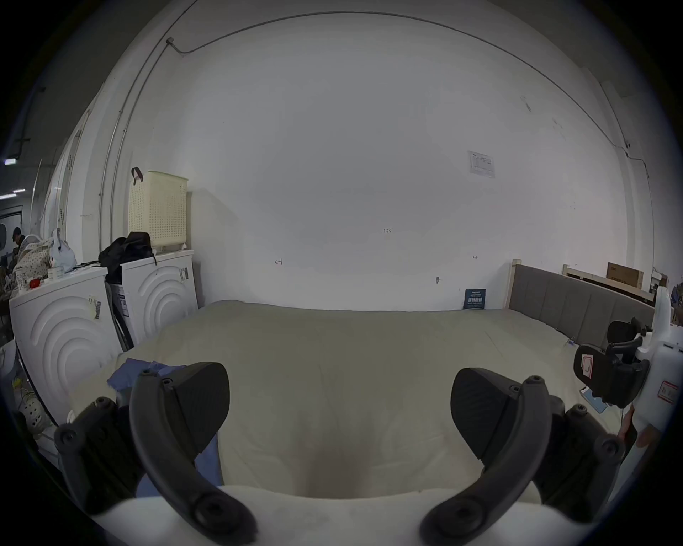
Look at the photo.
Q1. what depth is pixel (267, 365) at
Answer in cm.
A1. It's roughly 58.1 centimeters from the lens.

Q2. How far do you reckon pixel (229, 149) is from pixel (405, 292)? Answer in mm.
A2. Just about 1479 millimeters.

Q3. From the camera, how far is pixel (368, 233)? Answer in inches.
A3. About 44.1 inches from the camera.

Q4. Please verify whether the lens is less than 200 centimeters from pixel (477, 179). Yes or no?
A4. yes

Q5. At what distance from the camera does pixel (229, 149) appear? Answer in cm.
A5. Around 104.2 centimeters.

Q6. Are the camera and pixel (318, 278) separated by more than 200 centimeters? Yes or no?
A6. no

